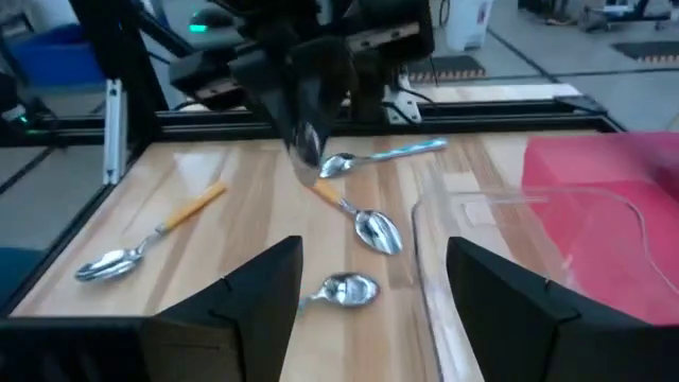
Should the TCP slide left or right to align with the red tray at pixel [605, 202]?
Right
What forward distance along the gripper's axis separates the fingertips from the red tray at pixel [605, 202]? In inches, please.
11.3 in
